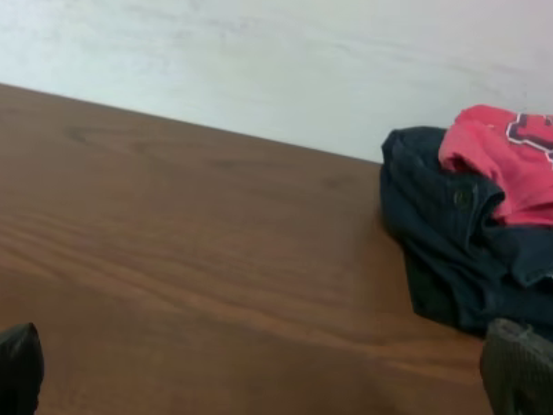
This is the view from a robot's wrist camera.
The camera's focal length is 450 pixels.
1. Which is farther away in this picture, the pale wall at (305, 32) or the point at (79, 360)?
the pale wall at (305, 32)
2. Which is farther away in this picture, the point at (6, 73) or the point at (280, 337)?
the point at (6, 73)
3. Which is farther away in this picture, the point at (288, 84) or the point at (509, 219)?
the point at (288, 84)
